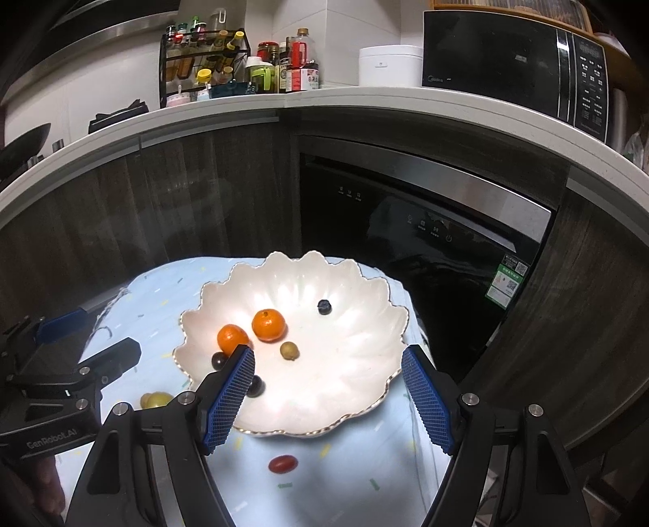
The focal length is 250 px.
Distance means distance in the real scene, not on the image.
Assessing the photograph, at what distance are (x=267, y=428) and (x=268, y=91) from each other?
86.6 centimetres

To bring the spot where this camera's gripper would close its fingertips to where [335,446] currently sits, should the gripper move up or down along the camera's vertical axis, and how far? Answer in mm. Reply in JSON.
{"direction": "down", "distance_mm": 139}

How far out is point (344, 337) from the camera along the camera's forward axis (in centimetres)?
33.8

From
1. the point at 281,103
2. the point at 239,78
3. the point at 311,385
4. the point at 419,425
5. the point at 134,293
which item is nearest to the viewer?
the point at 419,425

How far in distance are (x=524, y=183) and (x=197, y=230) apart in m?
0.684

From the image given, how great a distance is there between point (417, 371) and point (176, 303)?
425 millimetres

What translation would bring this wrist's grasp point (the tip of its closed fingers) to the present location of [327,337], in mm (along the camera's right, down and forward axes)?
(0, 43, 210)

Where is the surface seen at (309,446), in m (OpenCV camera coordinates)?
(-0.018, 0.176, 0.223)

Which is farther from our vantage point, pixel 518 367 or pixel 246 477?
pixel 518 367

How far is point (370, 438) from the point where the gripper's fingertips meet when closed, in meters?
0.172

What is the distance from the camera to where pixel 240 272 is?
369 mm

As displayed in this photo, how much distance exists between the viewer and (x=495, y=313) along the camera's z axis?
1.107 feet

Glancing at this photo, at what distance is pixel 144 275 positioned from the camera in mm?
442

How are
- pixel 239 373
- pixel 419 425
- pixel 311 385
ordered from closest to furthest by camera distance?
pixel 239 373
pixel 419 425
pixel 311 385

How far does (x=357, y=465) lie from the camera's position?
0.203m

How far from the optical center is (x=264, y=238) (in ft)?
2.388

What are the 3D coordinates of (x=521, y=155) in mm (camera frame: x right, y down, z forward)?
(248, -159, 215)

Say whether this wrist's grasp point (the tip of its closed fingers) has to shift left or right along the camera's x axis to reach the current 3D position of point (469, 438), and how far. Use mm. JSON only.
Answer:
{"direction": "right", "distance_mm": 41}

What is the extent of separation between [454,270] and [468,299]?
0.181 feet

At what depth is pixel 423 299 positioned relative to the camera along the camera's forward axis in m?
0.471

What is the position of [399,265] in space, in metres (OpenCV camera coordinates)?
(0.148, -0.029, 0.491)

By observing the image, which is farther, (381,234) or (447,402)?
(381,234)

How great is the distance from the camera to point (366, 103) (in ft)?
1.131

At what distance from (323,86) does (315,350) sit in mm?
742

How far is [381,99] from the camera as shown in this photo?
0.319 meters

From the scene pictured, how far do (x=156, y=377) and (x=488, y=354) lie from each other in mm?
540

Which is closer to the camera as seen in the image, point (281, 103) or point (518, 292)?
point (518, 292)
